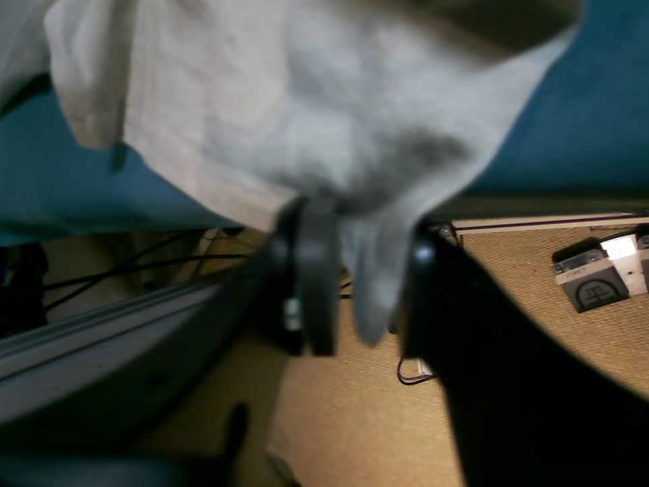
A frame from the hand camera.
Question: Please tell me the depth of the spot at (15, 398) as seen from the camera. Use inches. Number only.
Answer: 10.3

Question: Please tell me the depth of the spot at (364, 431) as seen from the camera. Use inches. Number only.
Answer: 45.3

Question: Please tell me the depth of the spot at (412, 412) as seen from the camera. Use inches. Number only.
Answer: 40.3

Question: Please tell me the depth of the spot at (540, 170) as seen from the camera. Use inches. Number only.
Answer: 2.9

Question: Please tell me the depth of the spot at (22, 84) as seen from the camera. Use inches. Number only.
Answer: 8.4

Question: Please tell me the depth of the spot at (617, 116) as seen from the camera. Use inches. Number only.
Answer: 2.5

